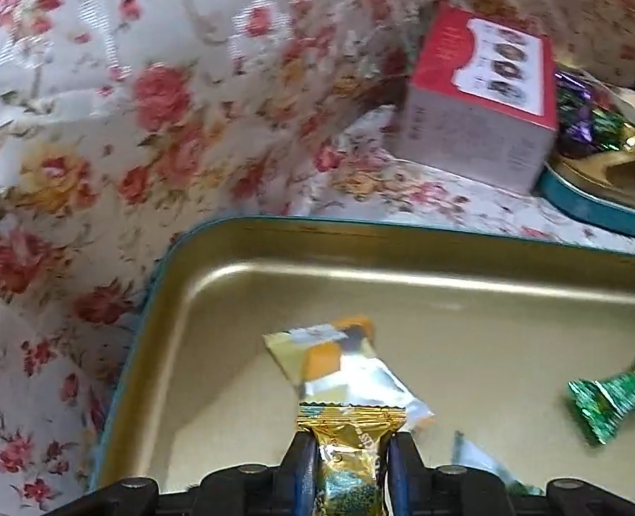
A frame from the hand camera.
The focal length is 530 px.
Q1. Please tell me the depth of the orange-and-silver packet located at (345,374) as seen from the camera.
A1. Approximately 22.4 cm.

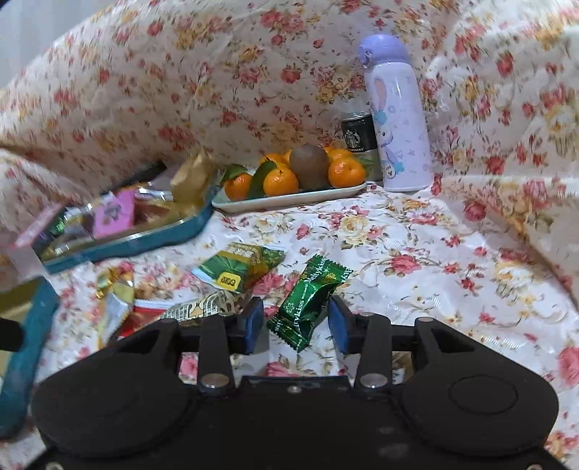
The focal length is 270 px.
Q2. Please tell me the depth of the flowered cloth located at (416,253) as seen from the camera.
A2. Approximately 20.2 cm.

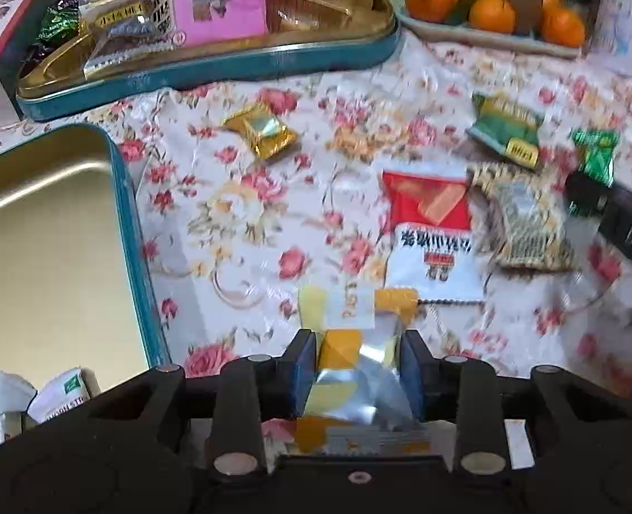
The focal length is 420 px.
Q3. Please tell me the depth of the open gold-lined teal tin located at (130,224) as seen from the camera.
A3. Approximately 18.2 cm.

